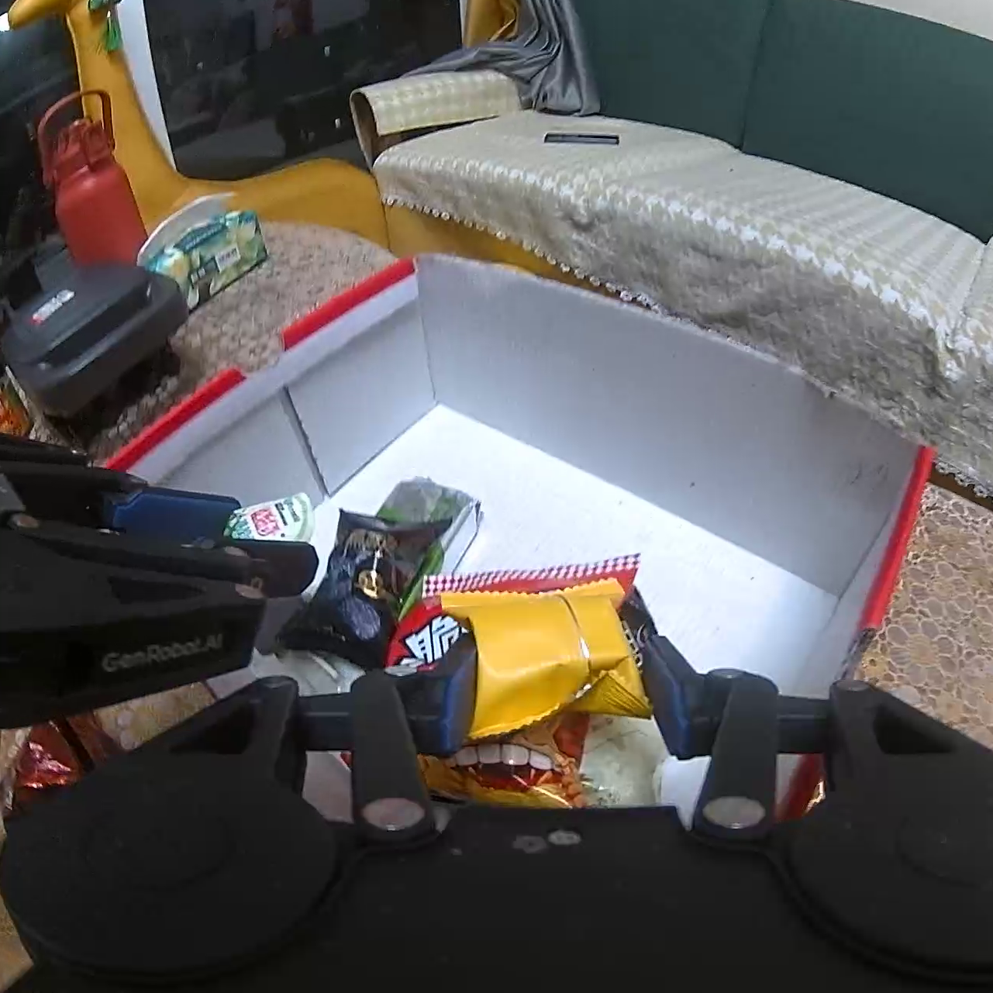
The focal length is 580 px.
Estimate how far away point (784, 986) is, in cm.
3.3
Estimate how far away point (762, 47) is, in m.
0.961
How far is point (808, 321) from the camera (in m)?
0.724
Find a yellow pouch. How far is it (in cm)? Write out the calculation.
Pixel: (549, 648)
Endpoints: (536, 594), (553, 713)
Apparent size = √((553 - 536)² + (713 - 594)²) = 120 px
Real size ≈ 3.0 cm
Depth = focal length · real size / apparent size = 580 · 3.0 / 120 = 14.5 cm
